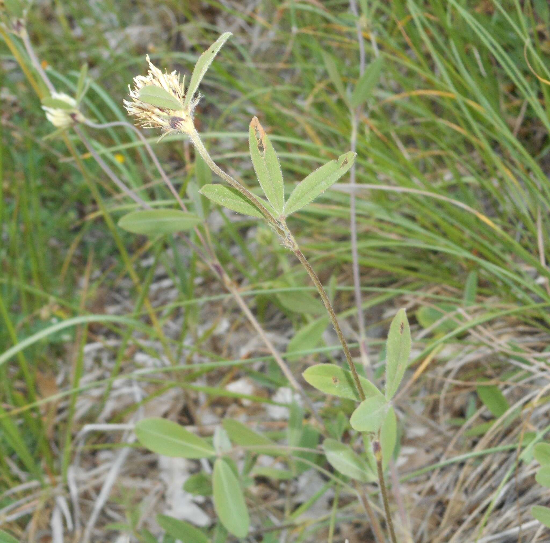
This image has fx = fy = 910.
Need depth of the green leaflet at 266,166 from the camera.
A: 45.3cm B: 25.5cm

B

Need depth of the cream colored florets at 155,111 from the camera.
A: 25.0cm B: 12.4cm C: 50.6cm

A

Need depth of the surface at 272,214 from the camera.
A: 25.1cm B: 11.4cm C: 17.0cm

A

